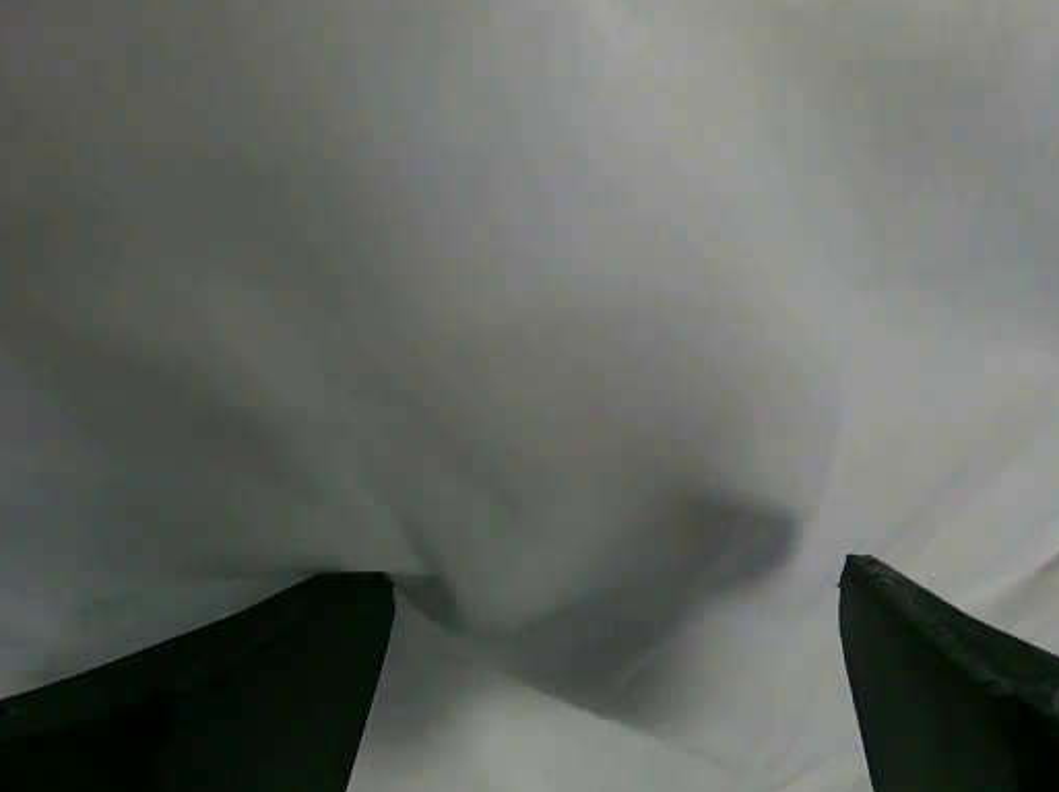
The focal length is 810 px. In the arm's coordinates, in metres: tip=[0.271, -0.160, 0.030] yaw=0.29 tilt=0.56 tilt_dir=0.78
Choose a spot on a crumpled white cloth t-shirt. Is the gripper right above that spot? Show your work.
Crumpled white cloth t-shirt: pixel (616, 390)
Going straight down, the gripper lands at: (575, 524)
Offset right in the picture ≈ 0.010 m
Offset up in the picture ≈ 0.028 m
Picture right, in the arm's axes = (cos(yaw), sin(yaw)) = (cos(0.29), sin(0.29)) = (0.958, 0.286)
Picture up, in the arm's axes = (-sin(yaw), cos(yaw)) = (-0.286, 0.958)
Move = offset right × picture right + offset up × picture up = 0.010 × (0.958, 0.286) + 0.028 × (-0.286, 0.958) = (0.002, 0.030) m
Goal = tip + move = (0.271, -0.160) + (0.002, 0.030) = (0.273, -0.130) m
Length of the move = √(0.002² + 0.030²) = 0.030 m
Lined up (within 0.02 m)? 0.030 ≥ 0.02, so no
